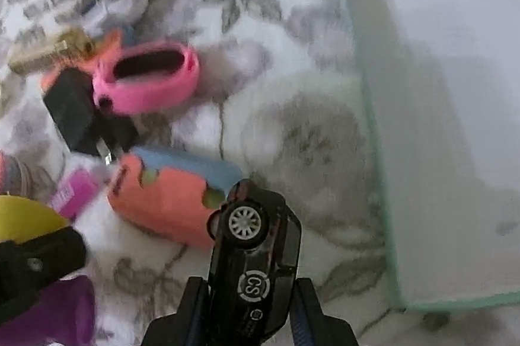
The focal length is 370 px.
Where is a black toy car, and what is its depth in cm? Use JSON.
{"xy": [256, 233], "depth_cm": 10.6}
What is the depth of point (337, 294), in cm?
15.4
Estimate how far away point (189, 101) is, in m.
0.21
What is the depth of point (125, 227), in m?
0.19
